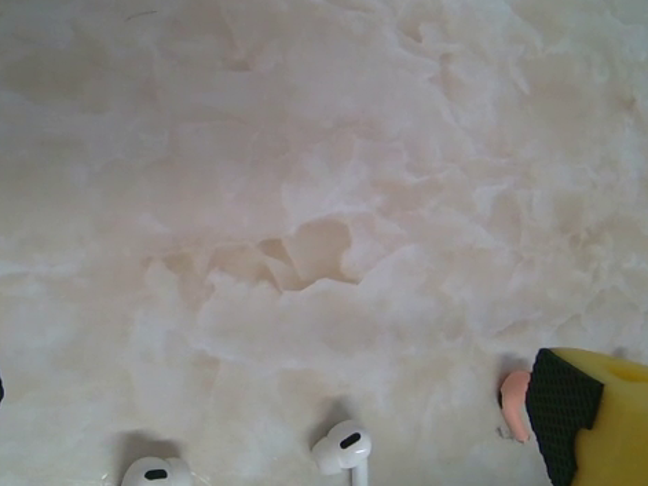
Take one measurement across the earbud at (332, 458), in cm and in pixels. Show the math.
Real size ≈ 1.9 cm
Edges: (313, 457), (366, 461)
Size in pixels = √((366 - 313)² + (461 - 457)²) = 53 px
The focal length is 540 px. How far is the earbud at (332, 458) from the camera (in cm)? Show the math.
Distance from the camera = focal length × real size / size in pixels = 540 × 1.9 / 53 = 19.4 cm
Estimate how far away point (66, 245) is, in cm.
17.4
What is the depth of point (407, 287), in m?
0.228
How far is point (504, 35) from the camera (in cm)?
26.5
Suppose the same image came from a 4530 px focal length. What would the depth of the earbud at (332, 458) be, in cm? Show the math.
Distance from the camera = focal length × real size / size in pixels = 4530 × 1.9 / 53 = 162.4 cm
